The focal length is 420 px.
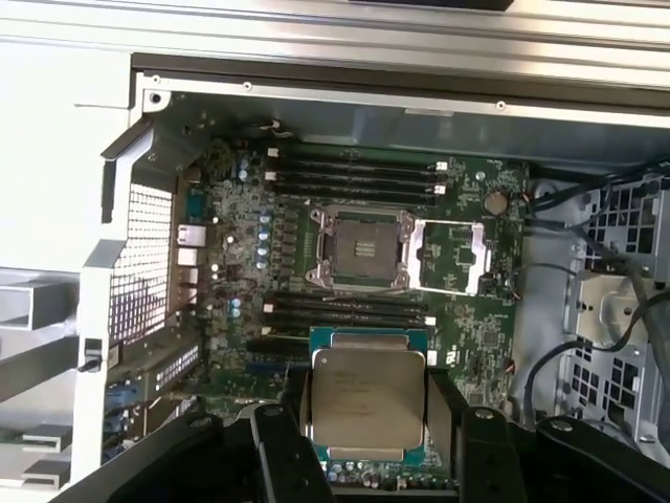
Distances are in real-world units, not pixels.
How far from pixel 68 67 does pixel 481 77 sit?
22.4 cm

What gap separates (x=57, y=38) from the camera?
0.721 ft

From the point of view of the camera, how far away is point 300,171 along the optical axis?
37.1cm

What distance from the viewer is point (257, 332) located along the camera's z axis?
14.98 inches

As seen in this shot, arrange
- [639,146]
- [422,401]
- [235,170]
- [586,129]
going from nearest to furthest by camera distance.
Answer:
[422,401]
[586,129]
[639,146]
[235,170]

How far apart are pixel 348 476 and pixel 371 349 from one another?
0.929 ft

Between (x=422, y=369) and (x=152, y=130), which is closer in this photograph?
(x=422, y=369)

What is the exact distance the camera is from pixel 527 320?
0.397 m

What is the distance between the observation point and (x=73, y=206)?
0.399 meters

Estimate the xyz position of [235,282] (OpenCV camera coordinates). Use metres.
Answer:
(-0.092, 0.024, 0.378)

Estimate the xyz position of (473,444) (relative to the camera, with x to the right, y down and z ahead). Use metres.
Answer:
(0.032, 0.044, 0.095)

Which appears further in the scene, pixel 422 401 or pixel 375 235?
pixel 375 235

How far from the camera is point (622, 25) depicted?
0.216 m

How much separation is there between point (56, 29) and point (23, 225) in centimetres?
25.6

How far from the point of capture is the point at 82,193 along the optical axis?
15.68 inches

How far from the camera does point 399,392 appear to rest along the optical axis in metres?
0.157

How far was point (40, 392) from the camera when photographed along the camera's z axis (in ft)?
1.318

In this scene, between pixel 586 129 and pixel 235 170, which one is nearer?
pixel 586 129

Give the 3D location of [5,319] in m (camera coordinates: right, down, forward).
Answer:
(-0.322, 0.061, 0.398)

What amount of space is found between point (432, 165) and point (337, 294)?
14.5cm

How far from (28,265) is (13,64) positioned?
248 millimetres

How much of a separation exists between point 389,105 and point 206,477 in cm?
19.5

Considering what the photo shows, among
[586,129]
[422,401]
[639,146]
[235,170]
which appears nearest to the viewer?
[422,401]
